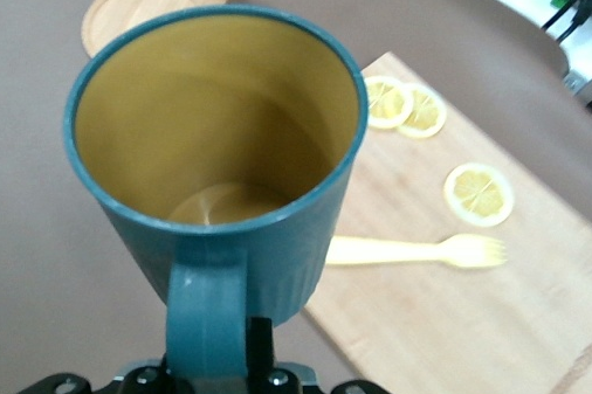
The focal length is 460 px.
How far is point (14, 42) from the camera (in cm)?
48.4
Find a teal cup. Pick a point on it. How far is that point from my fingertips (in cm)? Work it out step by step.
Where the fingertips would meet: pixel (225, 361), depth ≈ 16.4 cm
Teal cup: pixel (215, 125), depth ≈ 17.5 cm
Ahead = object depth − fingertip depth = 17.5 − 16.4 = 1.1 cm
Right of the fingertips ≈ -0.4 cm
Down from the fingertips ≈ -8.7 cm
Distance = √(ahead² + right² + down²) = √(1.1² + (-0.4)² + (-8.7)²) = 8.8 cm
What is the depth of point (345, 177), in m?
0.11
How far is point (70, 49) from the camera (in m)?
0.48
